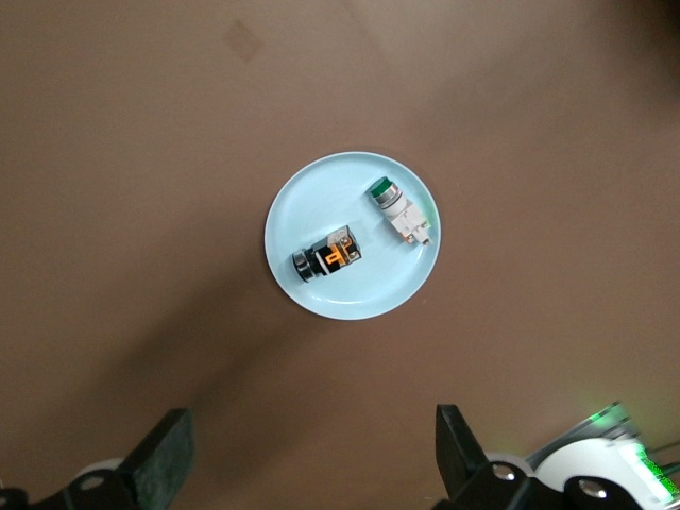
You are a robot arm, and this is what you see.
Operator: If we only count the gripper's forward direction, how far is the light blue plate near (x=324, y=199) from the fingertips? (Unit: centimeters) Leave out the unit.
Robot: 27.2
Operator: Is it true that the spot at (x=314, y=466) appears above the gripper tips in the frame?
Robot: no
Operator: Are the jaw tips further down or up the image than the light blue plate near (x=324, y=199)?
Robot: down
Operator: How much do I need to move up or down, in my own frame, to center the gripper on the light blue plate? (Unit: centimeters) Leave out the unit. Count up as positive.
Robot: +10.1
